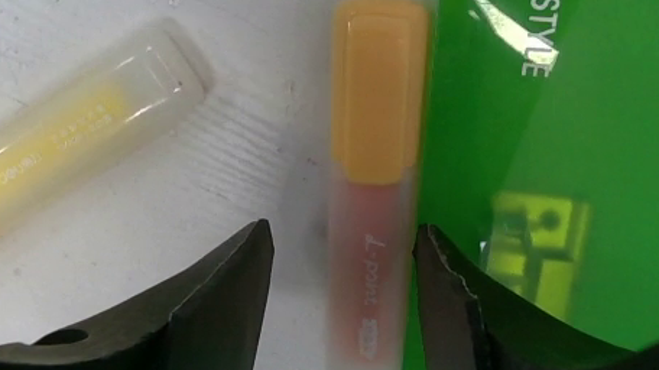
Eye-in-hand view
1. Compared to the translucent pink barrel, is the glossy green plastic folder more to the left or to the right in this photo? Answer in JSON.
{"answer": "right"}
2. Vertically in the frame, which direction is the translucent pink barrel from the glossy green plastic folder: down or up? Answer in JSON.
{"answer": "down"}
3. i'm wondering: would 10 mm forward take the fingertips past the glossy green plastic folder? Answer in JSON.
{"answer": false}
